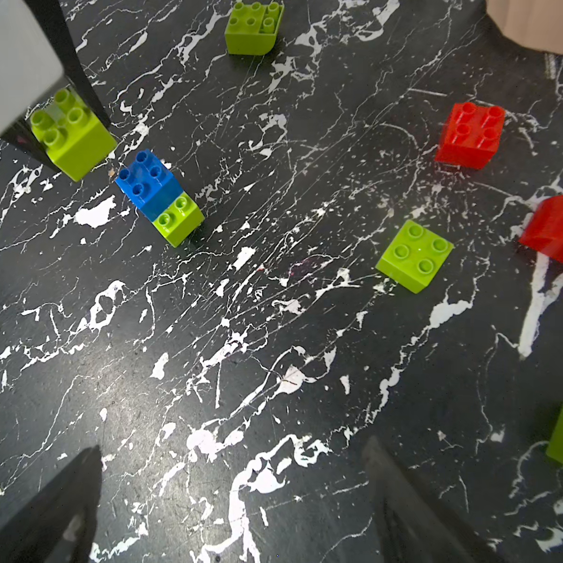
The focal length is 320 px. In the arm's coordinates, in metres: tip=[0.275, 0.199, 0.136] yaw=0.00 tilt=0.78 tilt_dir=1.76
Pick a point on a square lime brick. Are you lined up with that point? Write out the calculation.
Square lime brick: pixel (413, 259)
Spot straight below the gripper: (272, 425)
Error right in the picture: about 0.094 m
Error up in the picture: about 0.096 m
Picture right, in the arm's axes = (cos(yaw), sin(yaw)) = (cos(0.00), sin(0.00)) = (1.000, 0.000)
Picture up, in the arm's axes = (-sin(yaw), cos(yaw)) = (0.000, 1.000)
Move = error right * picture right + error up * picture up = 0.094 * (1.000, 0.000) + 0.096 * (0.000, 1.000) = (0.094, 0.096) m
Goal = tip + move = (0.275, 0.199) + (0.094, 0.096) = (0.369, 0.295) m
Distance to move = sqrt(0.094^2 + 0.096^2) = 0.134 m
Lined up (within 0.02 m)? 0.134 >= 0.02, so no
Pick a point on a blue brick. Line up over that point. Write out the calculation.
Blue brick: pixel (150, 184)
Spot straight below the gripper: (272, 425)
Error right in the picture: about -0.072 m
Error up in the picture: about 0.141 m
Picture right, in the arm's axes = (cos(yaw), sin(yaw)) = (cos(0.00), sin(0.00)) = (1.000, 0.000)
Picture up, in the arm's axes = (-sin(yaw), cos(yaw)) = (0.000, 1.000)
Move = error right * picture right + error up * picture up = -0.072 * (1.000, 0.000) + 0.141 * (0.000, 1.000) = (-0.072, 0.141) m
Goal = tip + move = (0.275, 0.199) + (-0.072, 0.141) = (0.203, 0.340) m
Distance to move = sqrt((-0.072)^2 + 0.141^2) = 0.158 m
Lined up already (within 0.02 m)? 0.158 >= 0.02, so no
